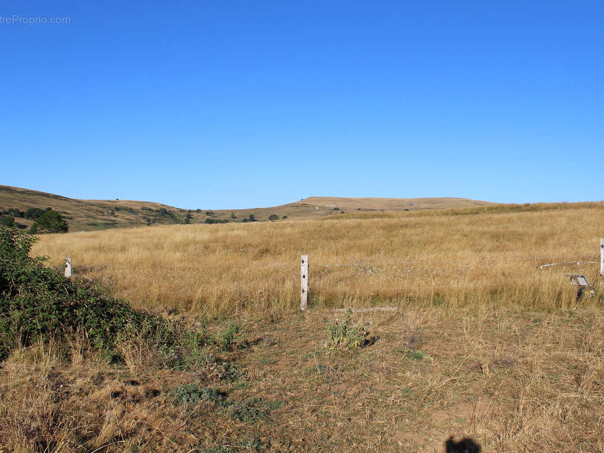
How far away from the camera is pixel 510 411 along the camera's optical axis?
4107 mm

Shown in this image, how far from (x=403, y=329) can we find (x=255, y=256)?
10.8 m

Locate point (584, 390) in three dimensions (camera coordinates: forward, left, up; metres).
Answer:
(4.40, -2.96, -1.72)

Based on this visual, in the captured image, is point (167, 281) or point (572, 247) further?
point (572, 247)

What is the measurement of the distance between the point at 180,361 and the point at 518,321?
5.61 metres

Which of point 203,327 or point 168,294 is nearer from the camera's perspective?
point 203,327

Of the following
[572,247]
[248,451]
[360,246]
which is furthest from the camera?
[360,246]

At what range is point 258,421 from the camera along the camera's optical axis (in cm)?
410

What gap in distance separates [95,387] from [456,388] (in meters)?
3.89

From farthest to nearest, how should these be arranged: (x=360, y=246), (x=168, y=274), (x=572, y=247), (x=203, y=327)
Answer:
1. (x=360, y=246)
2. (x=572, y=247)
3. (x=168, y=274)
4. (x=203, y=327)

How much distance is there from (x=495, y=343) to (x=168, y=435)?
459 cm

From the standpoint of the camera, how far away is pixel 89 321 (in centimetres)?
583

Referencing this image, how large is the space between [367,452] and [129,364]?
3.11 m

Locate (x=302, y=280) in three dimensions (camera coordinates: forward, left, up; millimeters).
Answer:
(8673, -14, -1093)

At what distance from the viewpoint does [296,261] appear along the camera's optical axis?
14.8m

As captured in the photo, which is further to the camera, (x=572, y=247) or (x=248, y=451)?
(x=572, y=247)

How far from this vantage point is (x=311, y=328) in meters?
7.28

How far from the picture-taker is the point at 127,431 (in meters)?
3.79

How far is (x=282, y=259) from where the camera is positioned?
49.6 feet

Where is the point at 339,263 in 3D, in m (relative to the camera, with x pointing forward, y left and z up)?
(13.99, -1.25, -1.23)

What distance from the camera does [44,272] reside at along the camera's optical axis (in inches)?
252

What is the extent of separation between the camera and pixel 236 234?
23334mm

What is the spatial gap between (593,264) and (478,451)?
33.2 ft
